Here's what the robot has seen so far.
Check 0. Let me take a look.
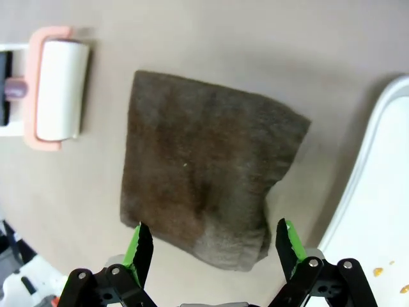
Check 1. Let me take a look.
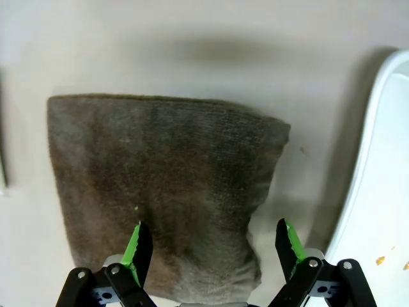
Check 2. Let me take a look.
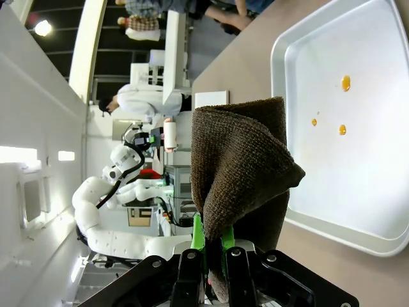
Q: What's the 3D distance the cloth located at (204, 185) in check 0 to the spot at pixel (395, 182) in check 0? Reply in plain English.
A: approx 17.3 cm
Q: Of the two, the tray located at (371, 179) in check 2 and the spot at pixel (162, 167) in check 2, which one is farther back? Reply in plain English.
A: The spot at pixel (162, 167) in check 2, by depth.
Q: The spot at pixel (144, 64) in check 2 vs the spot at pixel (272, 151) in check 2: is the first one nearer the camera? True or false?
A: false
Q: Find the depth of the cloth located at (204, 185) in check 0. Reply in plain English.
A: It's 20.5 cm away.
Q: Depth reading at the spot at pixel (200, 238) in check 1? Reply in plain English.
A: Looks like 14.5 cm.
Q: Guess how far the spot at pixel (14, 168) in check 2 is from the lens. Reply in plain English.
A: I'd estimate 202.8 cm.
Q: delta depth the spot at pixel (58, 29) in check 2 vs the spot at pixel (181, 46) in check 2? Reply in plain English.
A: Close to 302.1 cm.
